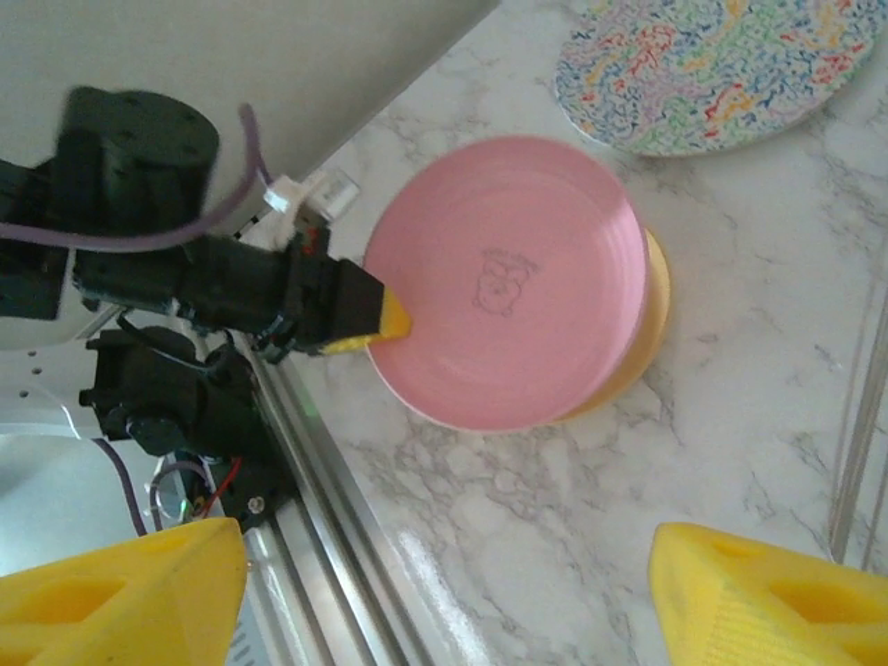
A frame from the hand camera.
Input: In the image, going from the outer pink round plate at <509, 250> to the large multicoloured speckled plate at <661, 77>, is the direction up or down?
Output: up
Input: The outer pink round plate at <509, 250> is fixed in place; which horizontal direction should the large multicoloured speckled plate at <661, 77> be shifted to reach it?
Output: left
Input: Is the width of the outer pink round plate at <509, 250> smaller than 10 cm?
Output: no
